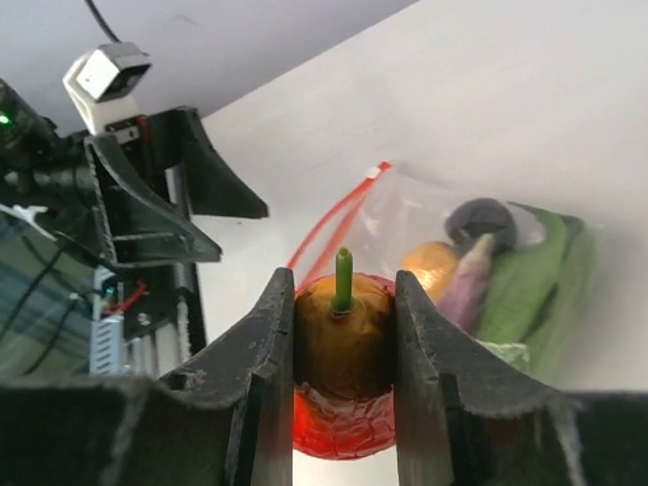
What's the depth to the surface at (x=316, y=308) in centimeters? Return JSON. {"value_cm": 12.4}
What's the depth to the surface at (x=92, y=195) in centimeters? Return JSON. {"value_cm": 43.0}
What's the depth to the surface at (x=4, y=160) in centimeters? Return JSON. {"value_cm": 40.9}
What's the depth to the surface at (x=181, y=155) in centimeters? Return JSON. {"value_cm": 46.9}
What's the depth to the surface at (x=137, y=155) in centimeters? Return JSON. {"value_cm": 42.9}
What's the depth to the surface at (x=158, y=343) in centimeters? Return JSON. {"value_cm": 58.9}
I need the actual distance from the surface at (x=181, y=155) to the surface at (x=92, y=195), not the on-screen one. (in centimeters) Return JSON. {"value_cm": 8.3}
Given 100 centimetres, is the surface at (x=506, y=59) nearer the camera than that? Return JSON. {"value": true}
